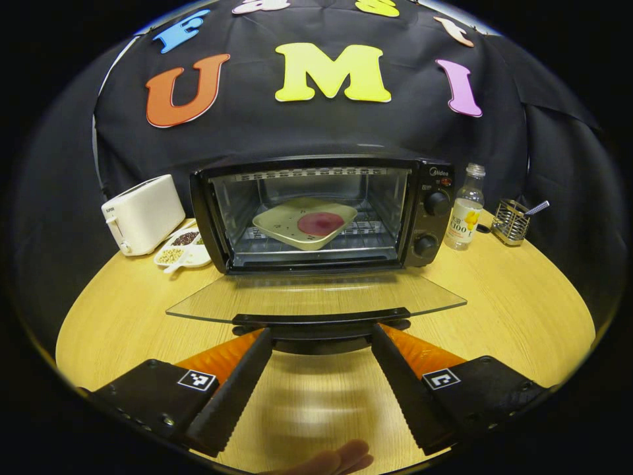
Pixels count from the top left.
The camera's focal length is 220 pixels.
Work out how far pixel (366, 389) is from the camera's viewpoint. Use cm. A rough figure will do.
15 cm
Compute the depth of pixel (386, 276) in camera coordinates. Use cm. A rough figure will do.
30 cm
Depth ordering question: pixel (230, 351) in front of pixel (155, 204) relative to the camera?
yes
